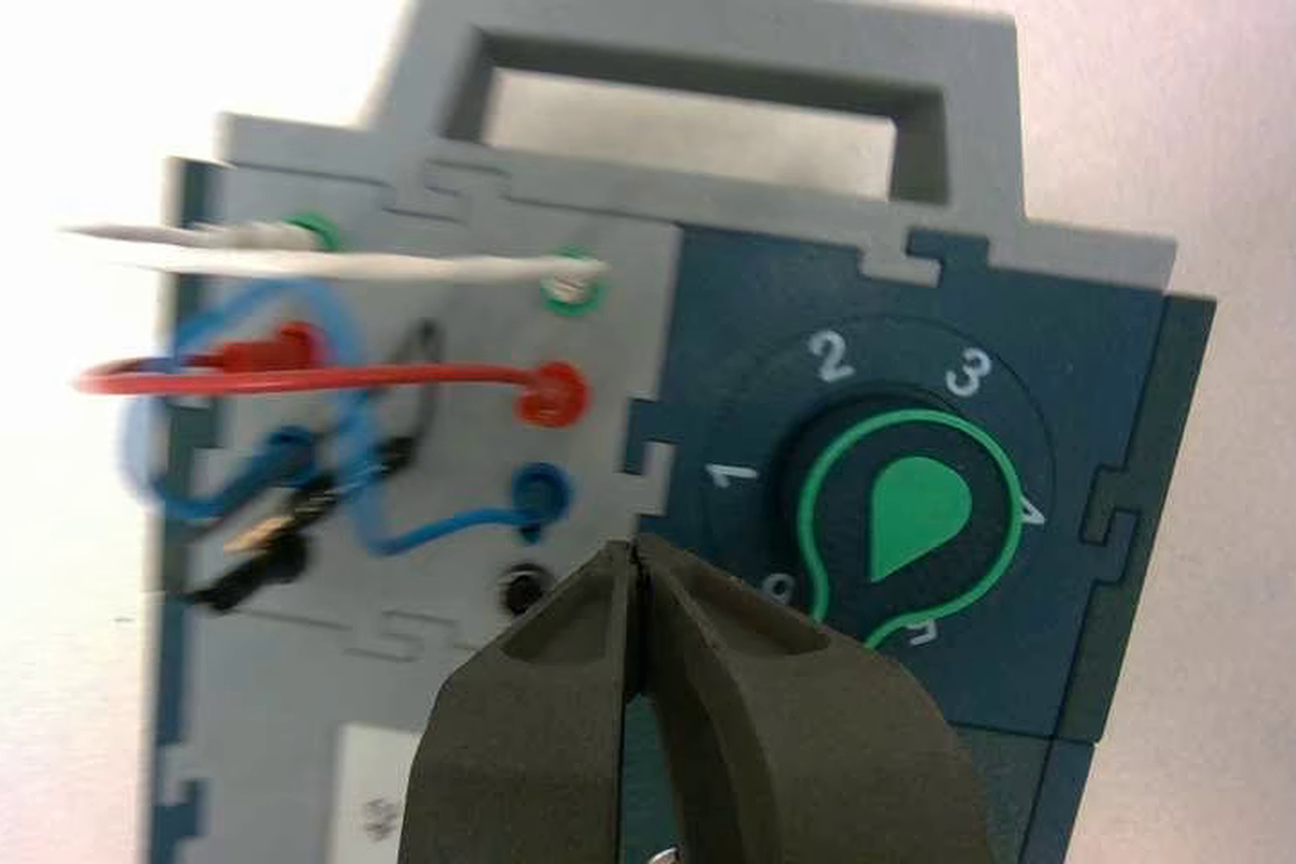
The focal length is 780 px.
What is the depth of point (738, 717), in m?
0.077
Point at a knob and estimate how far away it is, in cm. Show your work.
Pixel: (904, 513)
Endpoints: (793, 546), (1012, 465)
Size in pixels = √((1012 - 793)² + (546 - 465)²) = 233 px
Physical size ≈ 4.3 cm
Distance = focal length × physical size / size in pixels = 780 × 4.3 / 233 = 14.4 cm
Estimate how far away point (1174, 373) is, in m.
0.159
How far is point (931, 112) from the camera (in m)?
0.158
